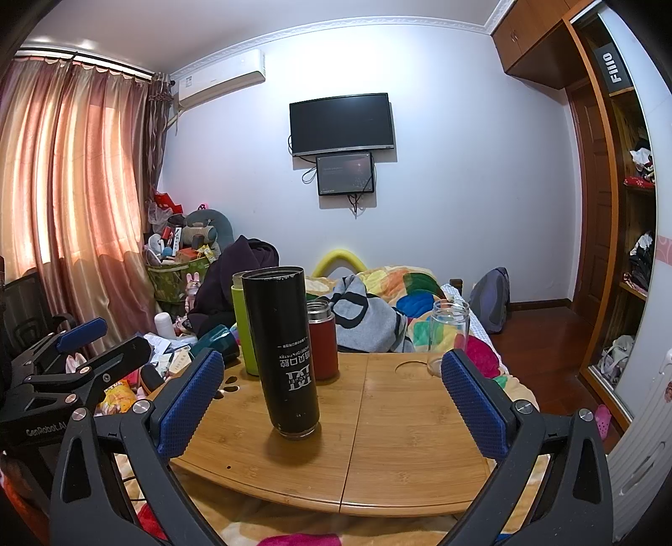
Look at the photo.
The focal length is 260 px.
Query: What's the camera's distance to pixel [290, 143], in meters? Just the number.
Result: 1.760
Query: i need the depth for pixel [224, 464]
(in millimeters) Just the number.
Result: 228
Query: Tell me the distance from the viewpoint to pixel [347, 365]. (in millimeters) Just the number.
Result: 454
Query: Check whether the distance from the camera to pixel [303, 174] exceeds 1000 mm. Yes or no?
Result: yes
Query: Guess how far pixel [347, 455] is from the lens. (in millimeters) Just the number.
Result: 249
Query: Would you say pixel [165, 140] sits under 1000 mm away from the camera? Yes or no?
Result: no
